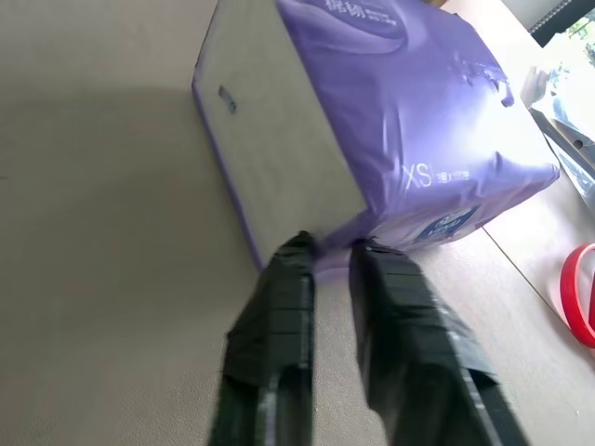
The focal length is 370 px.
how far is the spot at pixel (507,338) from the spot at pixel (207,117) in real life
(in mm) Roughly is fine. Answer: 194 mm
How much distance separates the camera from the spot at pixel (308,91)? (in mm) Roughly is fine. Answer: 97 mm
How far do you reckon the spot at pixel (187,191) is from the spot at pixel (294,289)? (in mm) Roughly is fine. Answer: 91 mm
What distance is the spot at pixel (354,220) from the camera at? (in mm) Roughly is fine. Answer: 90 mm
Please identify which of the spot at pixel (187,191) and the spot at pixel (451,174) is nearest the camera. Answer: the spot at pixel (451,174)
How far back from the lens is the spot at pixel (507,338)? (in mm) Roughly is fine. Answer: 200 mm
